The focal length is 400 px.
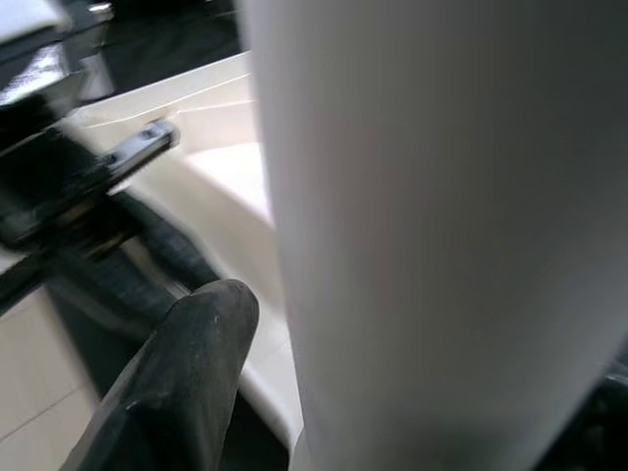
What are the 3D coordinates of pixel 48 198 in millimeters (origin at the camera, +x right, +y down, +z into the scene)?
(-92, -10, 137)

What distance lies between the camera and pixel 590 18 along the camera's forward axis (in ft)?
0.28

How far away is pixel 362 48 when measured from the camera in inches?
3.85

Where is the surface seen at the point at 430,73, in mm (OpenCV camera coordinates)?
(27, -37, 94)

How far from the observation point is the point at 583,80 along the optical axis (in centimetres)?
8.7

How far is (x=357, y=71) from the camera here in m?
0.10

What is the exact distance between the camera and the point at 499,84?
91 mm

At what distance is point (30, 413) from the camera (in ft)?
2.87

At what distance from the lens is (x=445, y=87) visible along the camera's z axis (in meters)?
0.09

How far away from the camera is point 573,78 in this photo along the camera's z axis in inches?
3.38

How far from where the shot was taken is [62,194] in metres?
0.14
